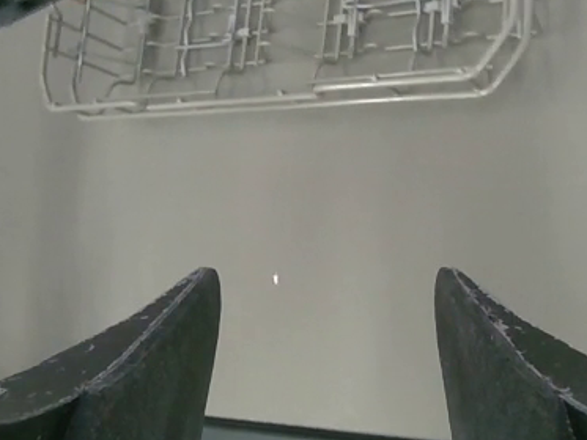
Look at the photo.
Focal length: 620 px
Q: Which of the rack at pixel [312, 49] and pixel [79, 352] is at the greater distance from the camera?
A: The rack at pixel [312, 49].
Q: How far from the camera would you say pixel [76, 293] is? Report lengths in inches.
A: ~26.4 inches.
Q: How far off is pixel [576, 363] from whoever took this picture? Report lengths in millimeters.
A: ~87 millimeters.
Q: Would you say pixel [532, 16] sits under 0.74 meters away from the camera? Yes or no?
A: Yes.
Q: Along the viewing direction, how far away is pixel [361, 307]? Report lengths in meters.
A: ~0.485 meters.
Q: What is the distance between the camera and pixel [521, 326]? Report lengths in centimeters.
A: ~10.2 centimeters.
